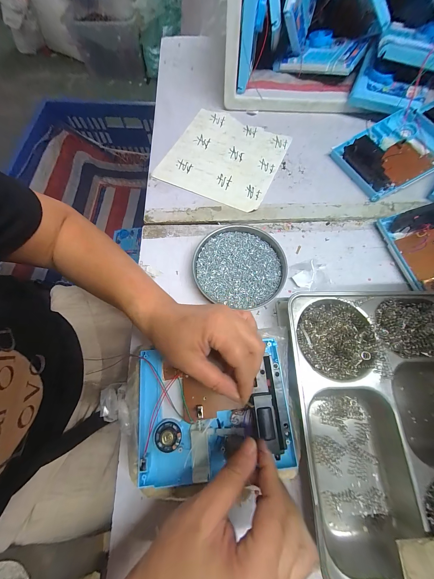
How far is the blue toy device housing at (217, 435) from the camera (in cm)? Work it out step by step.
Endpoints: (137, 414), (289, 414)
Physical span ≈ 16.9 cm
Span in the image = 289 - 137 = 152 px
Focal length ≈ 210 px
Distance = focal length * physical span / span in the image = 210 * 16.9 / 152 = 23.3 cm
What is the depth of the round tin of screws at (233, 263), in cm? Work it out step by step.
Endpoints: (192, 268), (287, 268)
Physical span ≈ 14.8 cm
Span in the image = 287 - 192 = 95 px
Distance = focal length * physical span / span in the image = 210 * 14.8 / 95 = 32.7 cm
